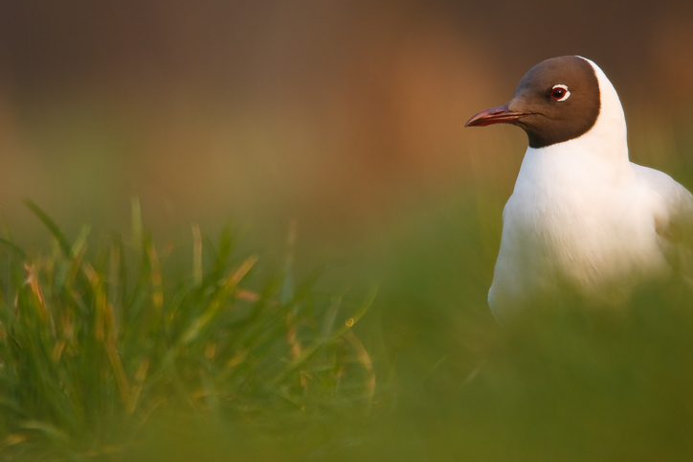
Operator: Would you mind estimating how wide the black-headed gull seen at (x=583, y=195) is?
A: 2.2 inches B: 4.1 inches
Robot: B
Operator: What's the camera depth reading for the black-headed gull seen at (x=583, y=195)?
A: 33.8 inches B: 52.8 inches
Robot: A
